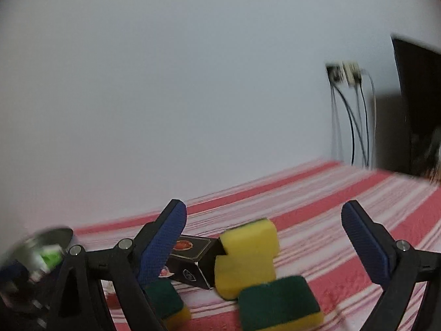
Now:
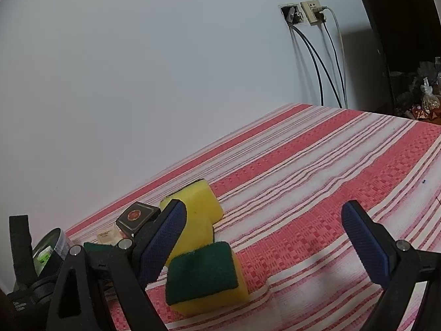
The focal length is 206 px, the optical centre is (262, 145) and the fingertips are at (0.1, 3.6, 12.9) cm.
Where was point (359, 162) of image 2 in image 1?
[396, 216]
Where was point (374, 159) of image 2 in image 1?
[407, 214]
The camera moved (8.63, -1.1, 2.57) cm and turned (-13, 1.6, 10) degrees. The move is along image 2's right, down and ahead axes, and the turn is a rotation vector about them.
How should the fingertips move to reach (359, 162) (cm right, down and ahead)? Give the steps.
Same point in image 1: (396, 216)
Lens distortion: too large to triangulate
Estimated depth ≈ 26.1 cm
Right of the camera ≈ 13.4 cm
Down from the camera ≈ 2.4 cm
Offset = (right, down, depth) − fingertips = (13.4, 2.4, 26.1) − (0.1, 3.6, 12.9) = (13.3, -1.2, 13.2) cm
Between the fingers? no
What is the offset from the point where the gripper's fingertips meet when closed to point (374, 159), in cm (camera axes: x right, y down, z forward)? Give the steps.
Same point in image 1: (407, 214)
Lens distortion: too large to triangulate
Estimated depth ≈ 25.3 cm
Right of the camera ≈ 15.3 cm
Down from the camera ≈ 2.0 cm
Offset = (right, down, depth) − fingertips = (15.3, 2.0, 25.3) − (0.1, 3.6, 12.9) = (15.2, -1.6, 12.4) cm
Between the fingers? no
